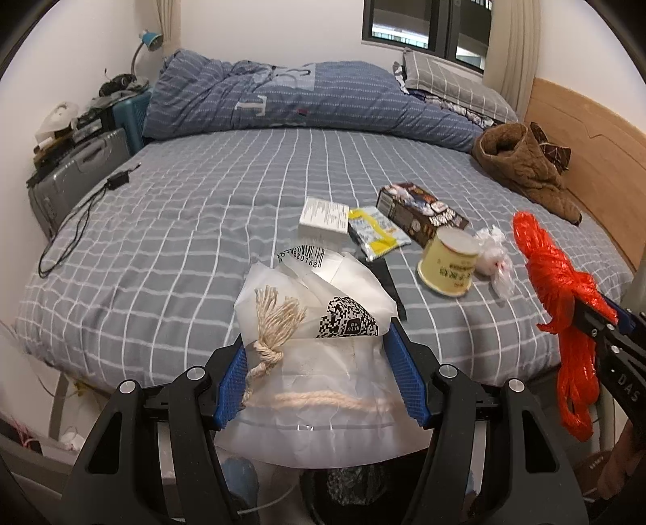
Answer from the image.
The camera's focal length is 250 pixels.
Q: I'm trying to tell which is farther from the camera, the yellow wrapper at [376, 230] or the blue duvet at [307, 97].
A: blue duvet
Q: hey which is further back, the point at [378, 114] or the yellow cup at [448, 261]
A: point at [378, 114]
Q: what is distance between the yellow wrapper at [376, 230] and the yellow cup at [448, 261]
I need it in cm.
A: 14.2
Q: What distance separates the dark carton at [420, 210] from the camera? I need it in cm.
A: 38.2
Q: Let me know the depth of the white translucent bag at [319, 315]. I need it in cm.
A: 9.5
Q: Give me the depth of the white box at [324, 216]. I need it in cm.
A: 35.9
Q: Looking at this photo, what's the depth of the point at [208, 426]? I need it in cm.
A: 5.6
